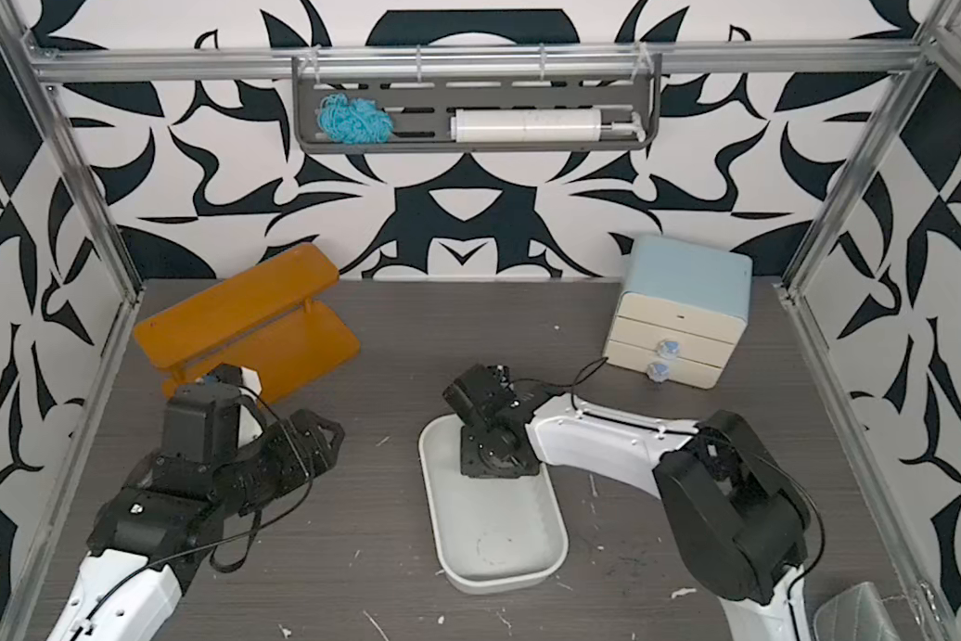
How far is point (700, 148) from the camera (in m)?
1.065
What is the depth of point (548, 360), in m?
1.124
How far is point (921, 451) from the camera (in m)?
0.956
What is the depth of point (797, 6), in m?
0.913
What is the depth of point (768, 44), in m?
0.953
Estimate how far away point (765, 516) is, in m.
0.558
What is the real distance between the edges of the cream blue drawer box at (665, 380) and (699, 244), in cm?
21.0
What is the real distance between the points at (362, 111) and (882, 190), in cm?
77.1
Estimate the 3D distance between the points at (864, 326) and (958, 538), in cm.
33.7
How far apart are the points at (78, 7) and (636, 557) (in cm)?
100.8
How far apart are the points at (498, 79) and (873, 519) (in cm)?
78.3
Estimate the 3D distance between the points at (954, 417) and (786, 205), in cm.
41.0
